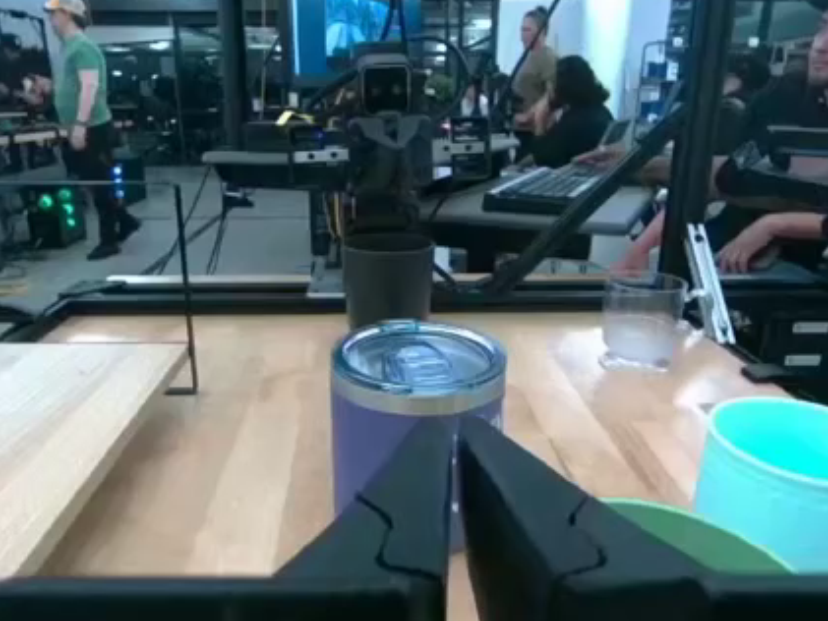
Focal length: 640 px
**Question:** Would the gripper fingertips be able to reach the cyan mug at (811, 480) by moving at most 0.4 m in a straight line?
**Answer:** Yes.

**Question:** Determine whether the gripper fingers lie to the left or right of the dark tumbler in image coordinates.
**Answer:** Right.

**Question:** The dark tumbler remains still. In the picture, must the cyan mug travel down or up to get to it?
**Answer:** Up.

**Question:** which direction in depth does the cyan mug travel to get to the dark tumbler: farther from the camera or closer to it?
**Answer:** Farther.

